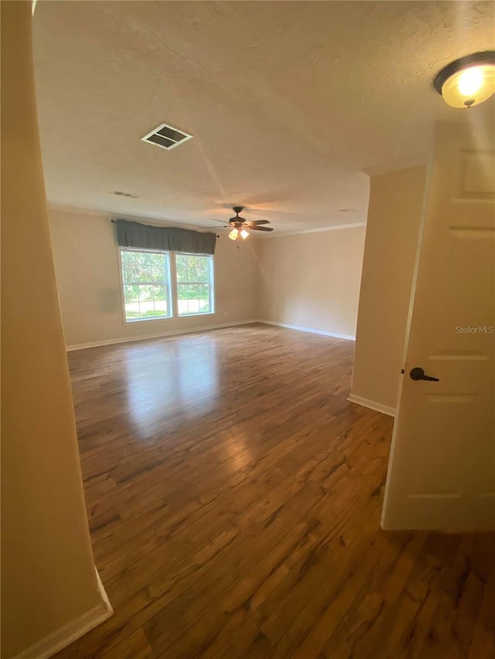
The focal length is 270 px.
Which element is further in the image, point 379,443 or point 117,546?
point 379,443

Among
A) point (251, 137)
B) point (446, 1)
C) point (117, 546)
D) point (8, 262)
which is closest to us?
point (8, 262)

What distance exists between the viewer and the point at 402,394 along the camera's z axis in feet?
4.61

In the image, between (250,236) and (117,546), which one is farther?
(250,236)

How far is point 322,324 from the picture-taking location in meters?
6.54

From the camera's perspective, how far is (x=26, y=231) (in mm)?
782

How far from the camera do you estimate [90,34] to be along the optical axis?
45.7 inches

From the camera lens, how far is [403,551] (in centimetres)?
144

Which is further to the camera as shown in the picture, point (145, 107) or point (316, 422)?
point (316, 422)

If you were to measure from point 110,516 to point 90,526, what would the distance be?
0.36 ft

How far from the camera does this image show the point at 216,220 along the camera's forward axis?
5465mm

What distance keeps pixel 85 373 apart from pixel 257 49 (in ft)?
13.2

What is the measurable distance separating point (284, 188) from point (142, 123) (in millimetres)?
1857

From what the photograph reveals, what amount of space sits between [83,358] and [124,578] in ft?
12.8

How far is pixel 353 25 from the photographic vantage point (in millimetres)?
1092

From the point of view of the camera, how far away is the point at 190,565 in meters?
1.35

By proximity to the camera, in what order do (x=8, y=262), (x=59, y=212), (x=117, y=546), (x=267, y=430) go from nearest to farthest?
(x=8, y=262)
(x=117, y=546)
(x=267, y=430)
(x=59, y=212)

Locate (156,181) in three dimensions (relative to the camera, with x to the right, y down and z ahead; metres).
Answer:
(-1.03, -1.68, 3.06)

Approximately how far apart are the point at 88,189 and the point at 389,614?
465 cm

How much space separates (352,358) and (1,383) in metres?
4.61

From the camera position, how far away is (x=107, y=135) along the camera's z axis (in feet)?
6.66

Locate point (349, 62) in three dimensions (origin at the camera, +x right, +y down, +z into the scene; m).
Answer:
(0.49, -1.28, 1.29)

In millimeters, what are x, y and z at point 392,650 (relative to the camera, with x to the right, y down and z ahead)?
(565, 1254, 1050)
